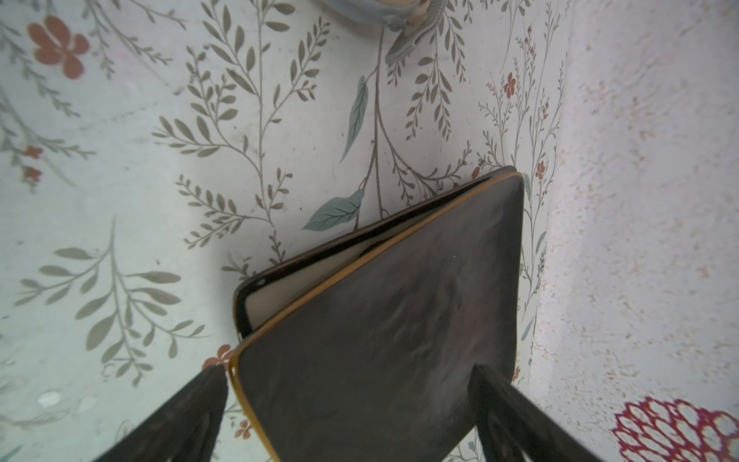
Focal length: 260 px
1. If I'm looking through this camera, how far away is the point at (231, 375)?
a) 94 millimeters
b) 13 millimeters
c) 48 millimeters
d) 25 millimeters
a
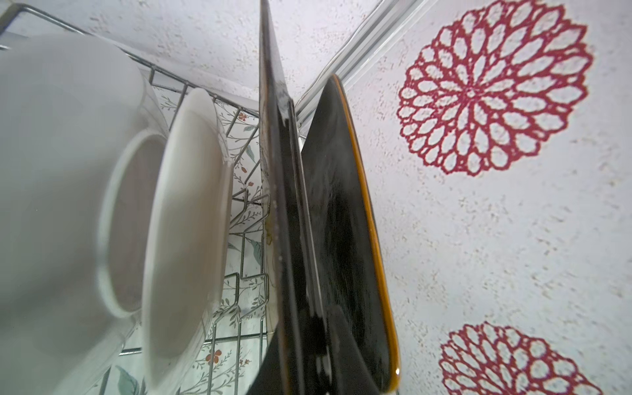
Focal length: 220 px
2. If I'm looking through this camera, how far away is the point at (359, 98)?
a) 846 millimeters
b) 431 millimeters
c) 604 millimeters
b
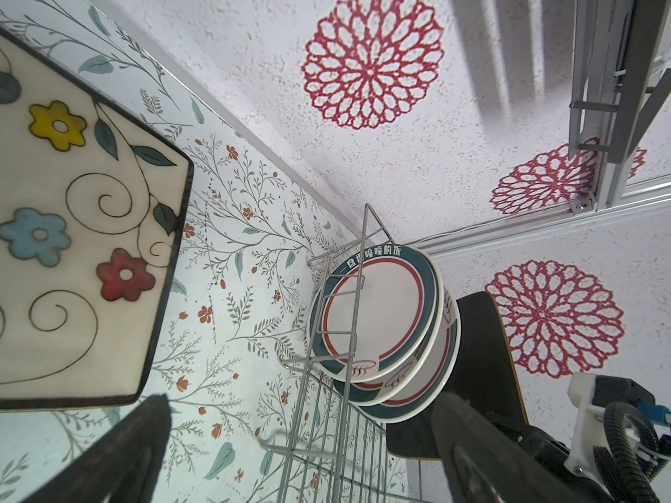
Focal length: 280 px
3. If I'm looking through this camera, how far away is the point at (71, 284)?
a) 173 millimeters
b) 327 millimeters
a
